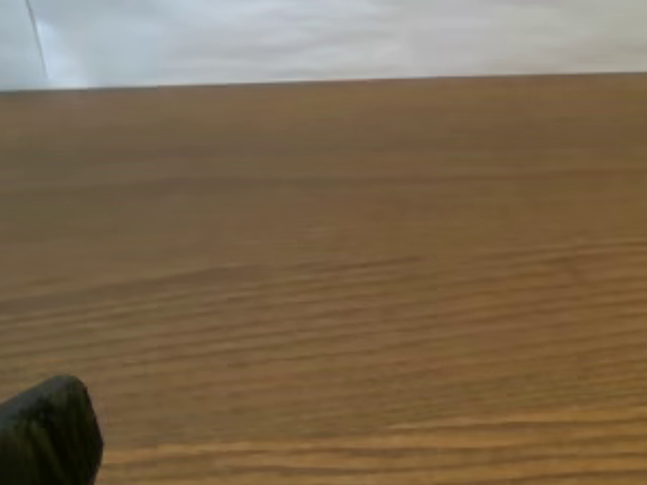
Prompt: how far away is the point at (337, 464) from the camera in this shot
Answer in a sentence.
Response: The point at (337, 464) lies at roughly 309 millimeters from the camera.

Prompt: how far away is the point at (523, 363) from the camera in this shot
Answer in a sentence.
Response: The point at (523, 363) lies at roughly 347 millimeters from the camera.

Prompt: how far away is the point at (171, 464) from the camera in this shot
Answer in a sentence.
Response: The point at (171, 464) lies at roughly 318 millimeters from the camera.

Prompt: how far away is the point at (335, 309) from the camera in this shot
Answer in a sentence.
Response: The point at (335, 309) lies at roughly 389 millimeters from the camera.

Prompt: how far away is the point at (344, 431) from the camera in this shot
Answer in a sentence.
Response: The point at (344, 431) lies at roughly 324 millimeters from the camera.

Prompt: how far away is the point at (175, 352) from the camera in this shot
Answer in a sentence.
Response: The point at (175, 352) lies at roughly 373 millimeters from the camera.

